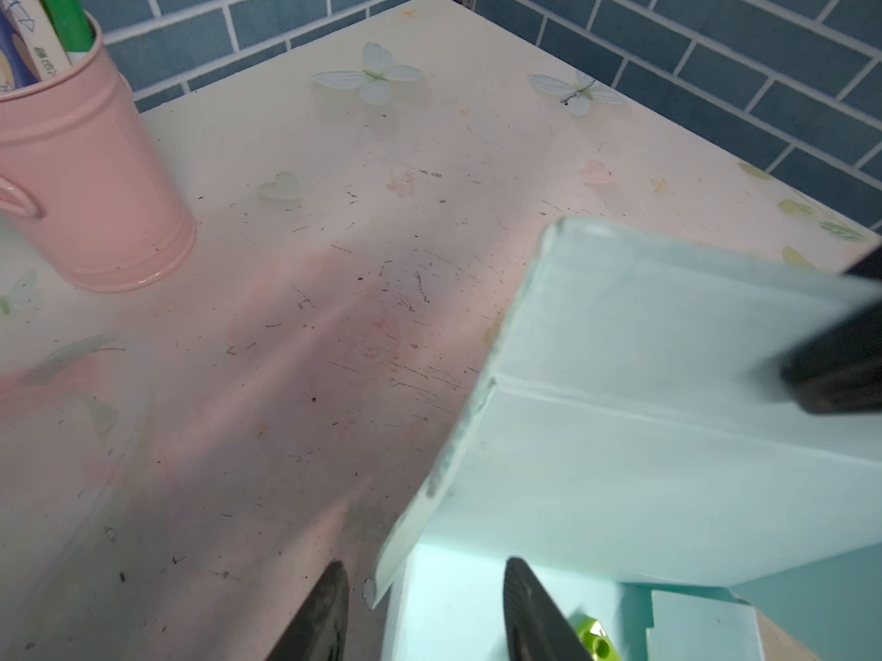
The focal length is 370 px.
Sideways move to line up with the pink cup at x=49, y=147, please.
7.0 in left
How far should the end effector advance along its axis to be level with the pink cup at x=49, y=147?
5.7 in
